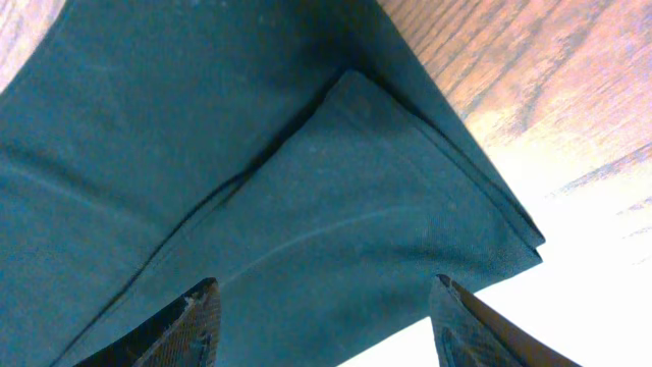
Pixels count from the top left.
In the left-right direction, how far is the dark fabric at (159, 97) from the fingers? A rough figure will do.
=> Left 101 millimeters.
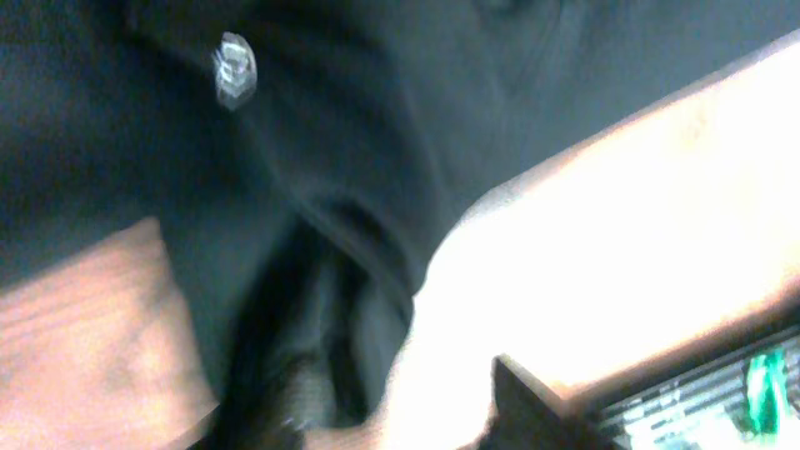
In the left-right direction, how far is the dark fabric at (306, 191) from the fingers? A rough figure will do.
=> Left 39 millimeters.
